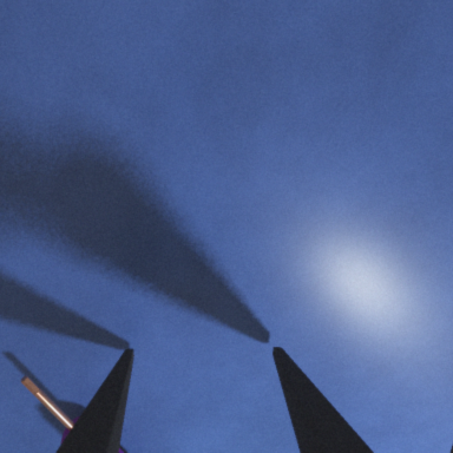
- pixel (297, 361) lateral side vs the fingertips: right
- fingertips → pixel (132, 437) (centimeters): 8.4
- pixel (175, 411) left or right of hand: left
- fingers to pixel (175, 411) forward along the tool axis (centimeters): 0.5
